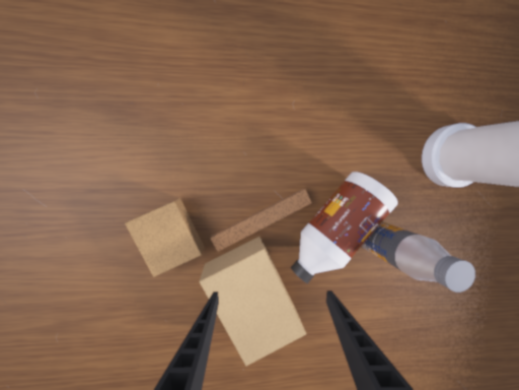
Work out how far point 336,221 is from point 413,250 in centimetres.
approximately 8.3 centimeters
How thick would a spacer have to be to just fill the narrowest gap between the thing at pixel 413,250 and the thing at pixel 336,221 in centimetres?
approximately 0.9 centimeters
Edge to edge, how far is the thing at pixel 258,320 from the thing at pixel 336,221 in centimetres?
approximately 1.9 centimeters
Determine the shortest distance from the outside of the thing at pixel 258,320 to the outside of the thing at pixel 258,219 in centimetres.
approximately 1.0 centimeters
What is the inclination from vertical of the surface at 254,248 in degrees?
approximately 1°
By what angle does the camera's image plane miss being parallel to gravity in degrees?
approximately 81°
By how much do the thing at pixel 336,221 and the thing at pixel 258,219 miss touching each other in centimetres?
approximately 1.5 centimeters
